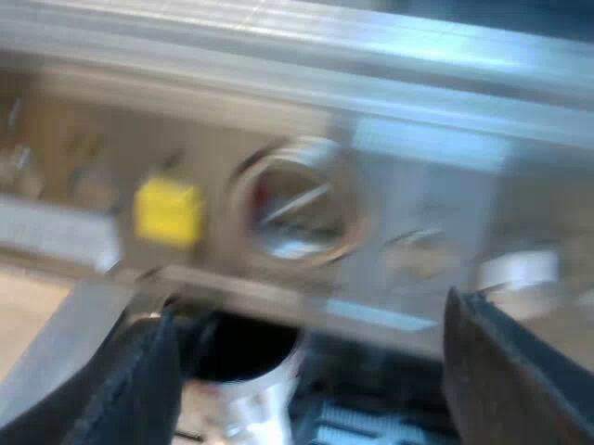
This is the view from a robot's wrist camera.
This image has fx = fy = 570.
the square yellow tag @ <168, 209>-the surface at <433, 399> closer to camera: The square yellow tag @ <168, 209>
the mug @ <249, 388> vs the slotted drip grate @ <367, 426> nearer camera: The mug
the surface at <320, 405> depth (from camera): 16.4 inches
